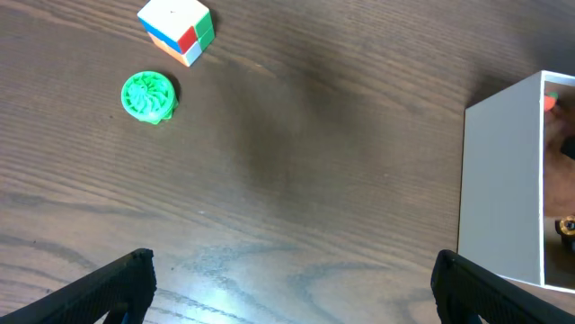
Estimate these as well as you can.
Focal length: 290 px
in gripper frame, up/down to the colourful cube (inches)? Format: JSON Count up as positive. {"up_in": 2.9}
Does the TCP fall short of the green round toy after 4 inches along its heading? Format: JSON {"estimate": true}
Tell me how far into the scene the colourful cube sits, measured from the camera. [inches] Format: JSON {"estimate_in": 11.2}
